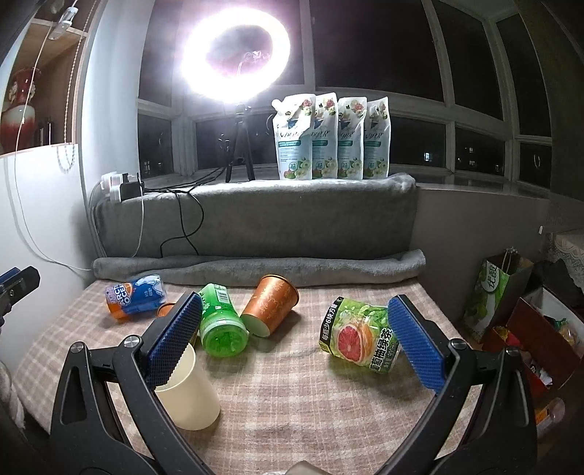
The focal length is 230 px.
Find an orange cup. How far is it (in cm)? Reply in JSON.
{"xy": [274, 297], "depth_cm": 32.2}
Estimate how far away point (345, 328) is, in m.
0.235
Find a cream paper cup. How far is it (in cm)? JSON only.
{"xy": [189, 398], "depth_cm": 14.0}
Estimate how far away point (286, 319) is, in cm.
35.3
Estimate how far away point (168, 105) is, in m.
0.930
